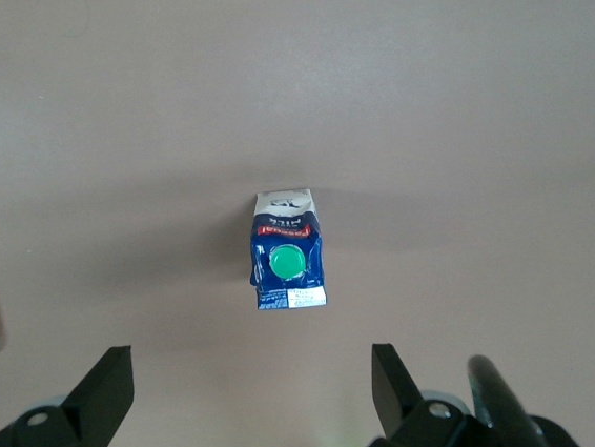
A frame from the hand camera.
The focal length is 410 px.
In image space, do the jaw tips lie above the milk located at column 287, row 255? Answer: no
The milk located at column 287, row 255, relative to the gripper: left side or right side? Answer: right
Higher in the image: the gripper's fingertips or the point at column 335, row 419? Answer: the gripper's fingertips
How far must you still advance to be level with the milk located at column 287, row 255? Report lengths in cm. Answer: 22.4 cm
